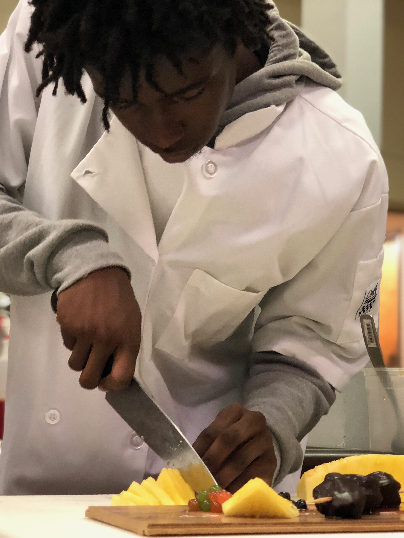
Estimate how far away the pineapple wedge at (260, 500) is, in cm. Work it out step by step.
Endpoints: (222, 509), (298, 509)
Physical span: about 7.0 cm
Apparent span = 298 - 222 = 76 px
Focal length: about 780 px
Depth = focal length * physical span / apparent span = 780 * 7.0 / 76 = 71.8 cm
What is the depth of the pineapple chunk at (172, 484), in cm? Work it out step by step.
Endpoints: (161, 470), (188, 500)
Physical span: about 4.3 cm
Apparent span = sqrt((188 - 161)^2 + (500 - 470)^2) = 40 px
Depth = focal length * physical span / apparent span = 780 * 4.3 / 40 = 83.8 cm
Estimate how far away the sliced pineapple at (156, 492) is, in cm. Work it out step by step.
Endpoints: (144, 479), (171, 505)
Physical span: about 4.0 cm
Apparent span = sqrt((171 - 144)^2 + (505 - 479)^2) = 37 px
Depth = focal length * physical span / apparent span = 780 * 4.0 / 37 = 84.3 cm
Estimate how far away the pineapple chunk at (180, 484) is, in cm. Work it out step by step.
Endpoints: (167, 469), (187, 503)
Physical span: about 4.3 cm
Apparent span = sqrt((187 - 167)^2 + (503 - 469)^2) = 39 px
Depth = focal length * physical span / apparent span = 780 * 4.3 / 39 = 86.0 cm
